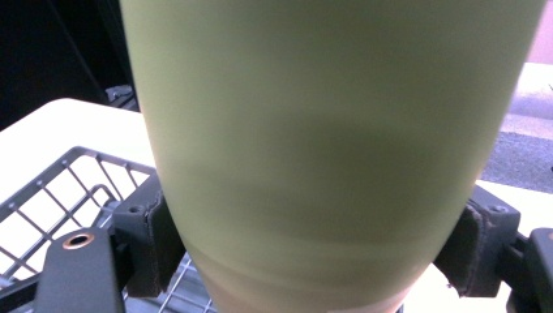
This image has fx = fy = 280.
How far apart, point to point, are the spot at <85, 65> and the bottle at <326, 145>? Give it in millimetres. 1445
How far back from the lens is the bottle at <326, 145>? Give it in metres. 0.043
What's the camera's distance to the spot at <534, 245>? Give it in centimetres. 6.1
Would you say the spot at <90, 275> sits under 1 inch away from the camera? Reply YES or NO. NO
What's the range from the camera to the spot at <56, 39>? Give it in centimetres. 104.7
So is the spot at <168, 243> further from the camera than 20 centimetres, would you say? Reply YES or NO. NO
